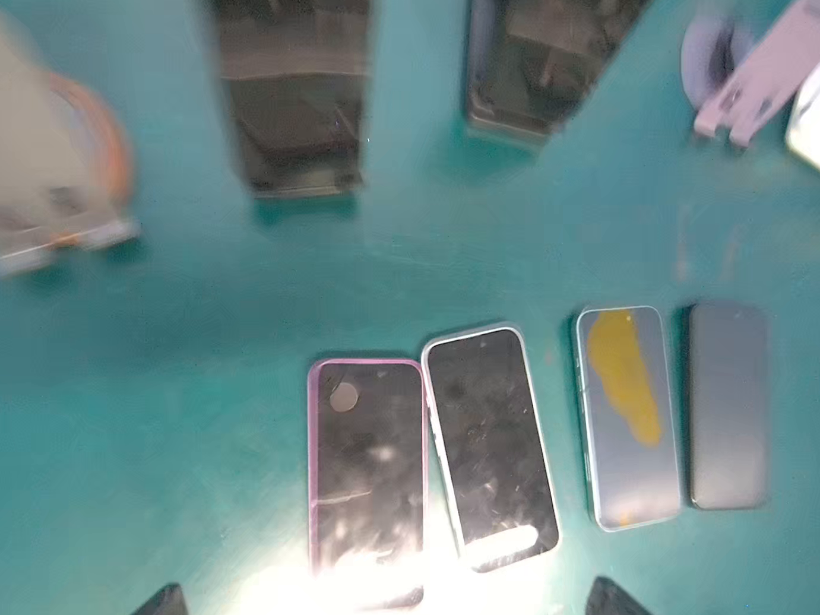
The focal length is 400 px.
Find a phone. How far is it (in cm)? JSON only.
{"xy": [481, 393], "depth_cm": 25.9}
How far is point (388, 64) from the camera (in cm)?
25.7
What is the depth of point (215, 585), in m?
0.227
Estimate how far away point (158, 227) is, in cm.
22.8
